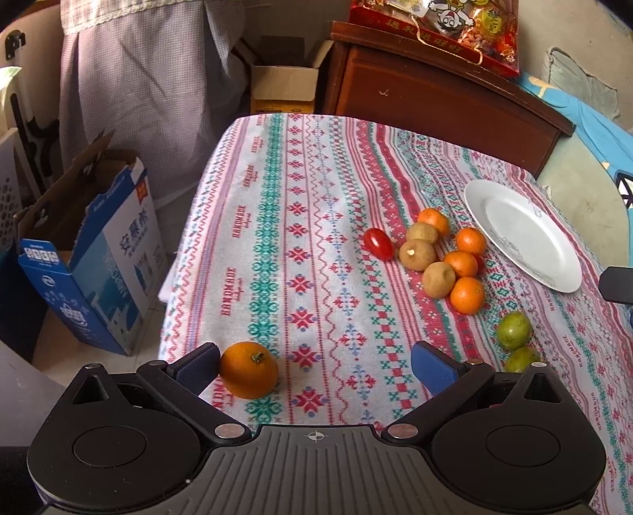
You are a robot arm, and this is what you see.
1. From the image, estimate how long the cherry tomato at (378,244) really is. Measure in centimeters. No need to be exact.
about 3 centimeters
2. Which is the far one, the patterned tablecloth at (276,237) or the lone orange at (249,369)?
the patterned tablecloth
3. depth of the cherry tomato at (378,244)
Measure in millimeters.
about 235 millimeters
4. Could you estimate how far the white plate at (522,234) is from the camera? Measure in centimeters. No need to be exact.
about 32 centimeters
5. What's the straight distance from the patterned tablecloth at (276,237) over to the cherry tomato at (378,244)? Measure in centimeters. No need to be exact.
about 8 centimeters
